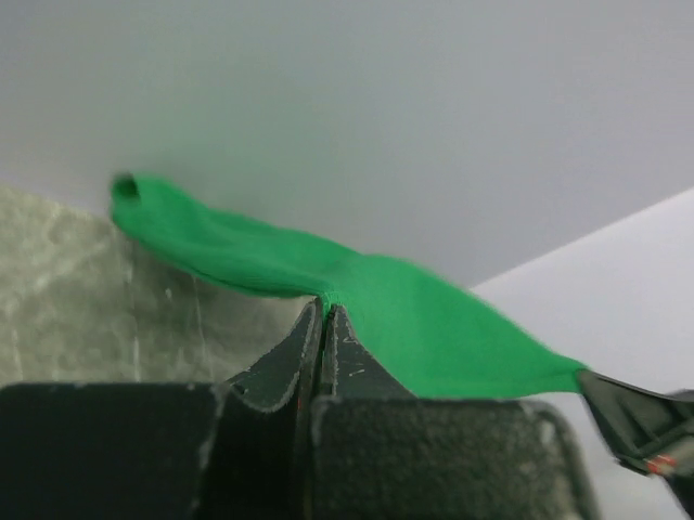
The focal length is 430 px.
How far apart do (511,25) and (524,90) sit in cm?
9.6

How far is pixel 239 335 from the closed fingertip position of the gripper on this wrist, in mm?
564

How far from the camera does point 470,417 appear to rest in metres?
0.032

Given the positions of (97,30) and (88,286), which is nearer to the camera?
(97,30)

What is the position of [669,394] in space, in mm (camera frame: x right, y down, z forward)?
(299, 122, 386)

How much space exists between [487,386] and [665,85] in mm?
495

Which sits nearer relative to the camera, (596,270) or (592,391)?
(592,391)

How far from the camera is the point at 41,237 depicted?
51.7 centimetres

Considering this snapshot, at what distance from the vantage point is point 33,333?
466mm

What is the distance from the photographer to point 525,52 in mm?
471

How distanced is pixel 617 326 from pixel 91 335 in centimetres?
85.0

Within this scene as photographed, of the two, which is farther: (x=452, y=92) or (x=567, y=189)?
(x=567, y=189)

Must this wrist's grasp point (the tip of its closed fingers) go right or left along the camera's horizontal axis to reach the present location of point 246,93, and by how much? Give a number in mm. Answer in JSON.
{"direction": "left", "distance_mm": 103}

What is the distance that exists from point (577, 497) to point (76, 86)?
21.00 inches

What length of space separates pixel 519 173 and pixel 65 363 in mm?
666

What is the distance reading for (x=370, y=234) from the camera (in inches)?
29.26

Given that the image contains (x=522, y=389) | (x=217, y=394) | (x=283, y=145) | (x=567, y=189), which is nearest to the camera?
(x=217, y=394)

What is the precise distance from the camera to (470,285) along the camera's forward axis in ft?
3.236

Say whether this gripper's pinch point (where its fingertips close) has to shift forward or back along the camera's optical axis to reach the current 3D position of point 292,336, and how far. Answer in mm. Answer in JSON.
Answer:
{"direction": "back", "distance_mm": 40}

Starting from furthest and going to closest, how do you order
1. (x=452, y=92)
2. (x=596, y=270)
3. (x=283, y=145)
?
(x=596, y=270)
(x=283, y=145)
(x=452, y=92)

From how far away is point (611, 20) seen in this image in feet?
1.478

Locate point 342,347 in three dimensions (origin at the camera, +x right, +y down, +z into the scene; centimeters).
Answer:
(-0.1, 2.0, 10.1)

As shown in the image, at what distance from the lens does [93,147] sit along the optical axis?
497 millimetres

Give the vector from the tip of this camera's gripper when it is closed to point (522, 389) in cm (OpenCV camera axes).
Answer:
(15.0, 8.6, 19.5)

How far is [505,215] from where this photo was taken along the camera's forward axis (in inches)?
29.56

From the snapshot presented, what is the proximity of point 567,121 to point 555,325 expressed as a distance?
1.427 ft

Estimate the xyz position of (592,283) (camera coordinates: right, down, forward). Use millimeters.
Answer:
(481, 40, 820)
